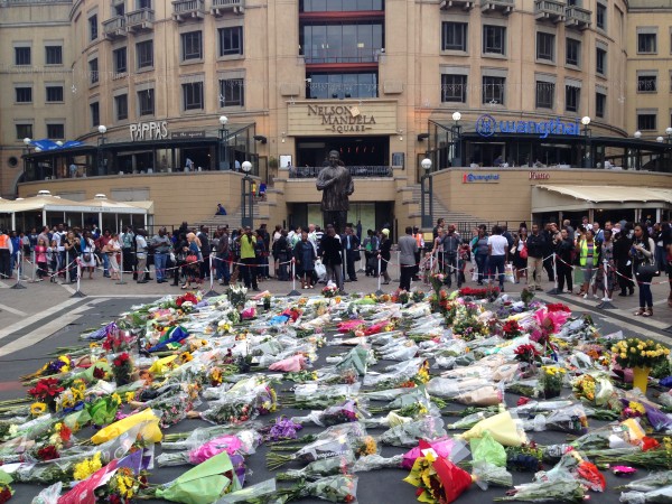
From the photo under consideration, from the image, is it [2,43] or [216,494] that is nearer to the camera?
[216,494]

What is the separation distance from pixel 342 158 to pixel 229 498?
42.3 metres

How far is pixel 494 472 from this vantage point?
5.31m

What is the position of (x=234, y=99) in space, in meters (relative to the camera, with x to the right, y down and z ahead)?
(-6.99, -10.54, 44.41)

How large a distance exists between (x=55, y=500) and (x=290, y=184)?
116 feet

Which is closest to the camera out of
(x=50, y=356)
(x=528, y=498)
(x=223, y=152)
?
(x=528, y=498)

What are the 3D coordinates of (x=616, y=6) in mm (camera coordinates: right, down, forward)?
(22417, -19643, 51469)

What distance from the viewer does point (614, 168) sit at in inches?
1598

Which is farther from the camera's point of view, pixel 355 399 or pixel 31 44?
pixel 31 44

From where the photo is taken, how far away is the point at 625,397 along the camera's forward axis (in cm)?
709

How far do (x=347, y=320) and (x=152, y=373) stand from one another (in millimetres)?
5195

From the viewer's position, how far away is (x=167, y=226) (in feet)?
126

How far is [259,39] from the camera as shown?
43.6 m

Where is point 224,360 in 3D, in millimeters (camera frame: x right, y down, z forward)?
(-1649, 1599, 9531)

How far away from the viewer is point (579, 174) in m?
38.7

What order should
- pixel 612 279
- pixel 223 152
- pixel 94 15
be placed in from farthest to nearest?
1. pixel 94 15
2. pixel 223 152
3. pixel 612 279

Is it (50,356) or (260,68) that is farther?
(260,68)

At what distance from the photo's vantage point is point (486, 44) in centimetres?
4450

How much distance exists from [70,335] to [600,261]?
13.0m

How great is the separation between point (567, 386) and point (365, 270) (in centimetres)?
1616

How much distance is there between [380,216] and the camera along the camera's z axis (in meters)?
42.1

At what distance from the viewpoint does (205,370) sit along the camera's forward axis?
858 cm

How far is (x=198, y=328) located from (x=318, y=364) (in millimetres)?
3395
